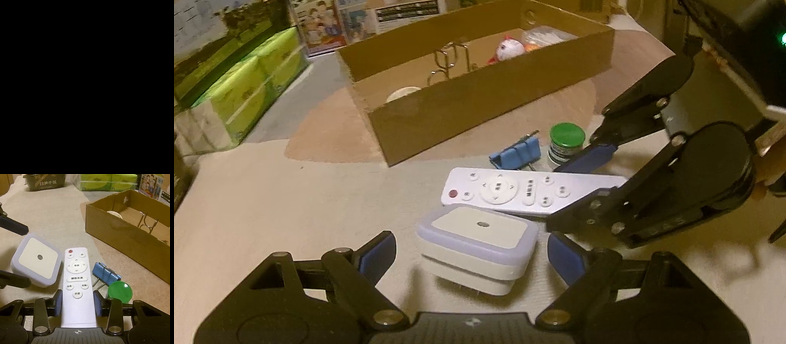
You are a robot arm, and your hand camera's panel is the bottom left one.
1. what is distance of the long open cardboard box seen at column 137, row 245 to the camera
I need it in centimeters.
I'd say 19.3 centimeters.
2. If I drew a straight line from the white remote seen at column 77, row 279 to the blue binder clip seen at column 105, row 273, how long would it be in centimeters?
Somewhere around 4.2 centimeters.
3. Any idea how far the green-lidded jar seen at column 120, row 292 is from the spot at pixel column 8, row 292 in centimeters?
roughly 15.9 centimeters
